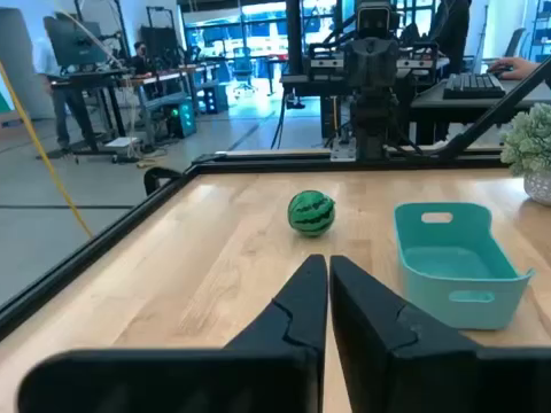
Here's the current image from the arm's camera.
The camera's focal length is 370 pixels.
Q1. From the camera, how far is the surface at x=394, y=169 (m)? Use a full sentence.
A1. The surface at x=394, y=169 lies at roughly 0.71m from the camera.

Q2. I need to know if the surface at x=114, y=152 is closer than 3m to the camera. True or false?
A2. False

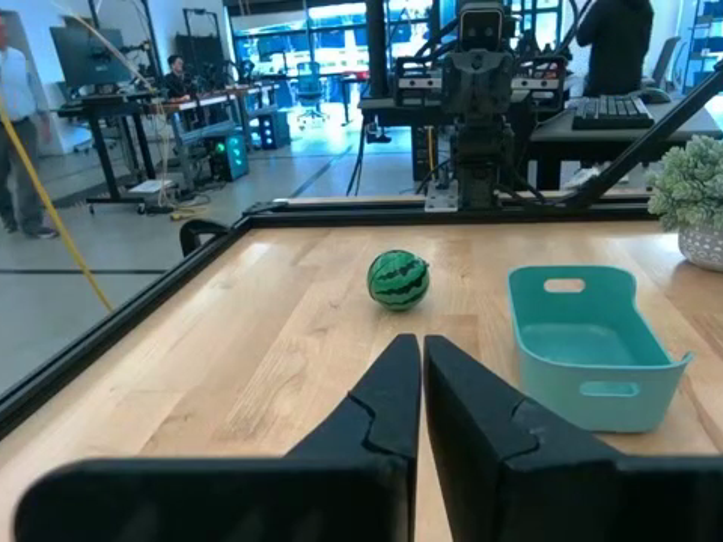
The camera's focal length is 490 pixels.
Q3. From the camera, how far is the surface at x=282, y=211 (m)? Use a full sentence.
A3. The surface at x=282, y=211 lies at roughly 0.83m from the camera.

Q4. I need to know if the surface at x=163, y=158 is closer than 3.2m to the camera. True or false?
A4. False

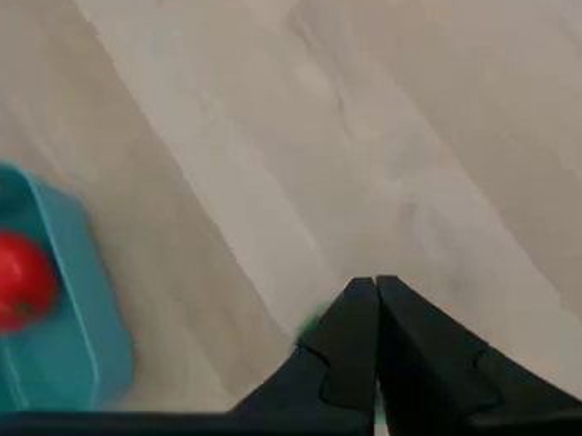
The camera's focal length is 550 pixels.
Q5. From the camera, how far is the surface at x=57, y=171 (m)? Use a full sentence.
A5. The surface at x=57, y=171 lies at roughly 0.36m from the camera.

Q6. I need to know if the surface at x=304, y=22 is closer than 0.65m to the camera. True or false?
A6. True

